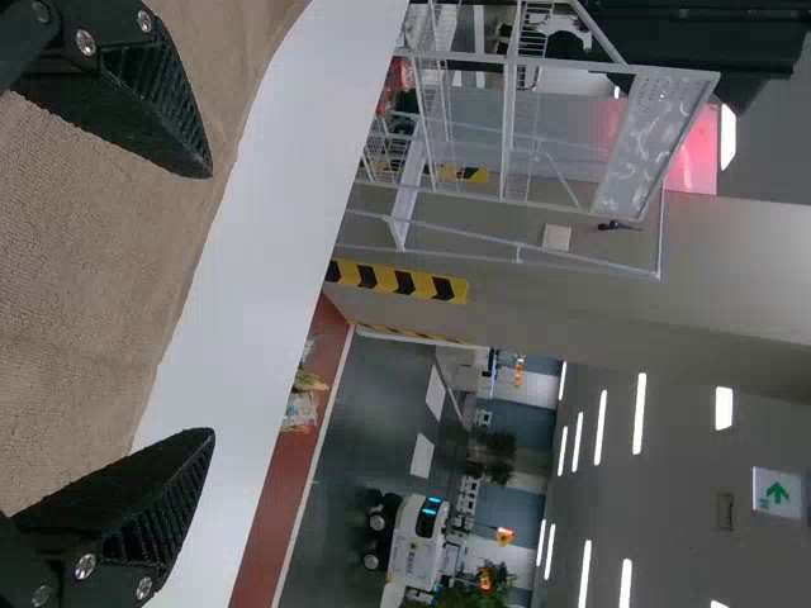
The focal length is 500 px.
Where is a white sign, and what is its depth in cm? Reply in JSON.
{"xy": [776, 488], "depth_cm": 263.3}
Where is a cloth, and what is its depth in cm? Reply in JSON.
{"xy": [103, 231], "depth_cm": 30.3}
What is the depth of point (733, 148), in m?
4.563
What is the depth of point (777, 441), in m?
3.013
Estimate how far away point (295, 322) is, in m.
0.598
